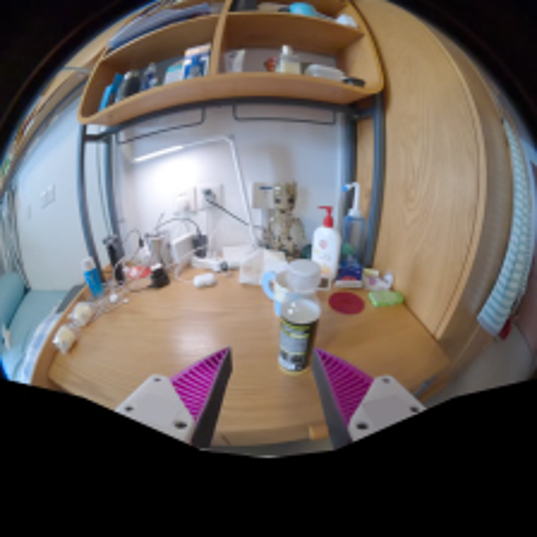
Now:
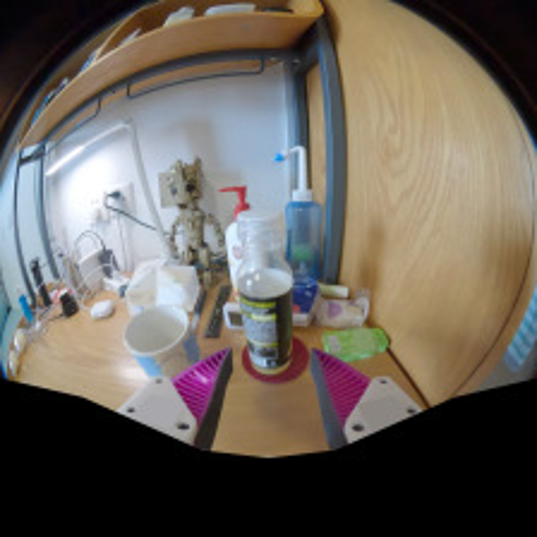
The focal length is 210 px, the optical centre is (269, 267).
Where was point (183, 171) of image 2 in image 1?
[287, 188]
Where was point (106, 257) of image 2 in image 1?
[202, 240]
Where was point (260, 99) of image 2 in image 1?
[323, 135]
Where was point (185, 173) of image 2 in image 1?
[289, 190]
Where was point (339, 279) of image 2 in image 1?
[373, 264]
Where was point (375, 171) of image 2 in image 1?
[399, 205]
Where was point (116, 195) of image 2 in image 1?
[207, 192]
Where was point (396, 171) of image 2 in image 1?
[410, 208]
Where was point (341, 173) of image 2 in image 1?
[379, 202]
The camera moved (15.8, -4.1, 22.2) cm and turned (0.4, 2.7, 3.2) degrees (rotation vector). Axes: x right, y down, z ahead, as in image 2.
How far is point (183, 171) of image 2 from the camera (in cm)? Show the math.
Same point in image 1: (287, 188)
Lens distortion: too large to triangulate
Depth by eye ≈ 31.2 cm
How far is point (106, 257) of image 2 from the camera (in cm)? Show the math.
Same point in image 1: (202, 240)
Lens distortion: too large to triangulate
Depth by eye ≈ 40.0 cm
